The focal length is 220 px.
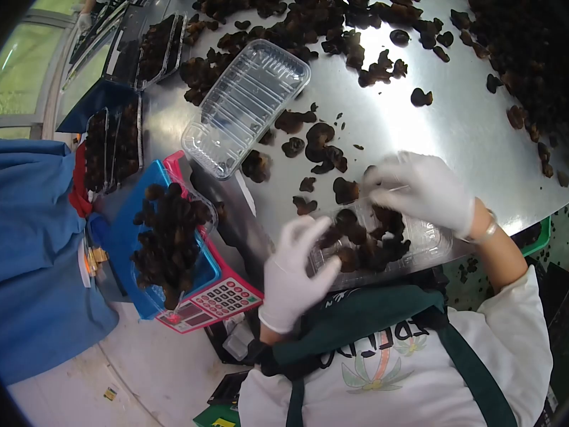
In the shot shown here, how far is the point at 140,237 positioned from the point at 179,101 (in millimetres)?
311

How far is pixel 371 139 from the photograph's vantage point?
12.72 inches

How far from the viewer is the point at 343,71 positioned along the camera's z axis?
0.311 m

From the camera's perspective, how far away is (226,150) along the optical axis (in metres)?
0.359

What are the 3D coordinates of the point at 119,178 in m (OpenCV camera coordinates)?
(-0.454, -0.096, 0.466)

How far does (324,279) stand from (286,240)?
0.235 feet

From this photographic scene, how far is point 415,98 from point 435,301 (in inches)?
12.32

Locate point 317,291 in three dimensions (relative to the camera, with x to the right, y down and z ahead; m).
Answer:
(0.043, 0.100, 0.268)

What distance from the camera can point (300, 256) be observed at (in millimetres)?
269

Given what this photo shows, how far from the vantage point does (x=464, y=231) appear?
17.7 cm

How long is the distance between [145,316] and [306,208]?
0.428 meters

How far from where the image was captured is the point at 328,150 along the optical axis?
329 mm

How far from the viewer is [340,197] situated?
0.337m

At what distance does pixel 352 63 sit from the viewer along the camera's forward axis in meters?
0.296

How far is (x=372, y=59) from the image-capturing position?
288 mm

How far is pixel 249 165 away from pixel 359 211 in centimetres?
20.0

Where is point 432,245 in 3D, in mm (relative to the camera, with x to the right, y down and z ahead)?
(249, 53, 306)

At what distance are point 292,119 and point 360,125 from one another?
114mm
